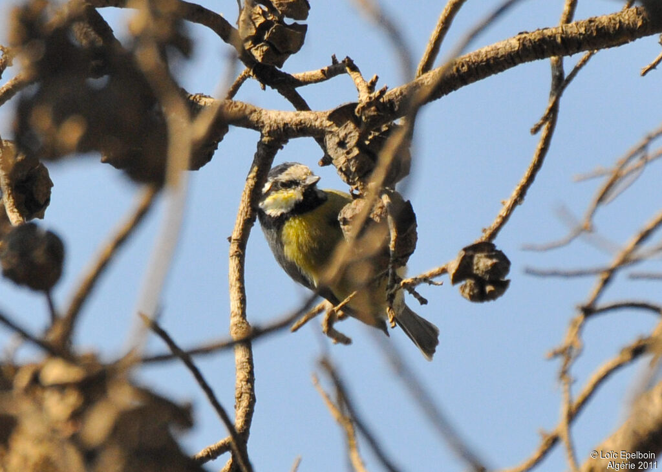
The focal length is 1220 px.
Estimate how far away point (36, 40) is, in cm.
34.0
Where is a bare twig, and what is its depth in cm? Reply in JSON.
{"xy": [239, 284], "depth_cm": 46.0}
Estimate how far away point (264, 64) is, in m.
0.449
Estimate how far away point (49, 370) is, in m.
0.318
